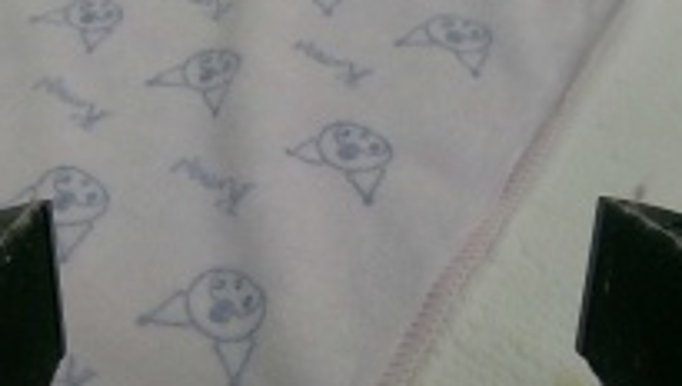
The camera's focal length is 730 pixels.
Straight-line distance, pixel (111,21) to the cloth located at (91,34): 0.009 m.
In this image, the depth of pixel (111,21) is roughly 0.234 m.
By my estimate, the cloth located at (91,34) is 0.229 m from the camera.
From pixel (537,324) to pixel (317,21) it is 0.122 m.
Pixel (317,21) appears at a camera distance of 0.237 m.
